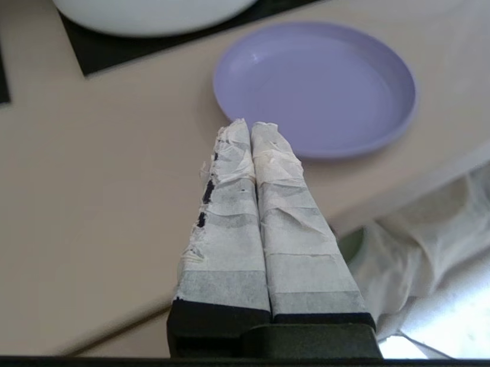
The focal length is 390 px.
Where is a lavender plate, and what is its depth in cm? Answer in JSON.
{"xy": [310, 76], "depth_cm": 42.3}
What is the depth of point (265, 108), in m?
0.39
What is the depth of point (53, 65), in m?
0.47
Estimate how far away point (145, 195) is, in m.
0.34
